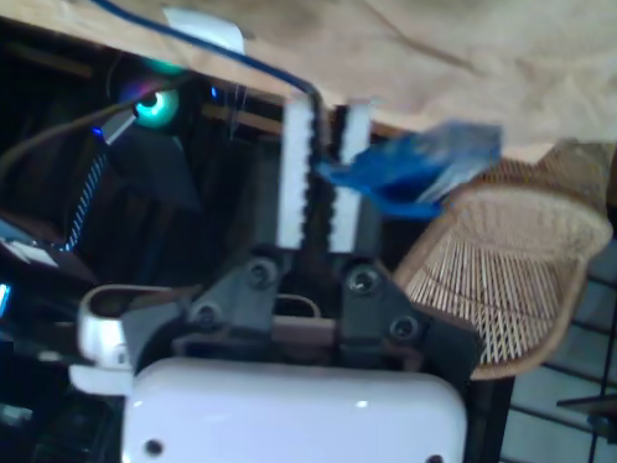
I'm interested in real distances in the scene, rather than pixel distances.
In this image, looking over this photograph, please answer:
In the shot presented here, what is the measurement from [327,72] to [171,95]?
1.178 m

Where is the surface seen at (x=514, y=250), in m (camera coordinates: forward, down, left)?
(2.068, 0.053, -0.559)

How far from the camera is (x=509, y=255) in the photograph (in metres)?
2.120

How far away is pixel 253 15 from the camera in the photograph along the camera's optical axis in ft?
1.524

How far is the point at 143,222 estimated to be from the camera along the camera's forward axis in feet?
7.446

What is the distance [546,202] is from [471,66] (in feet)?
4.506

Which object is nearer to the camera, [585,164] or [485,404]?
[585,164]

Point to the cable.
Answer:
[200,42]

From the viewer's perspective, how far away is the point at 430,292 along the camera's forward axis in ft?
6.969

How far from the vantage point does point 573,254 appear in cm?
195.6

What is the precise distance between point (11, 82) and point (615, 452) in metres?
2.199

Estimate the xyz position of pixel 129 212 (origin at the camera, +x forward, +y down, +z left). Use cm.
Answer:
(212.5, -5.4, 50.7)

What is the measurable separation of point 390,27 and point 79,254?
5.010 ft

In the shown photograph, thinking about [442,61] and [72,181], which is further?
[72,181]

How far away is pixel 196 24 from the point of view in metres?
0.497

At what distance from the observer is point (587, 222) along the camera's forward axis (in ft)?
5.782

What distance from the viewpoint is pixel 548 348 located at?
2041 millimetres

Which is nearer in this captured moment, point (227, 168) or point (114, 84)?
point (114, 84)
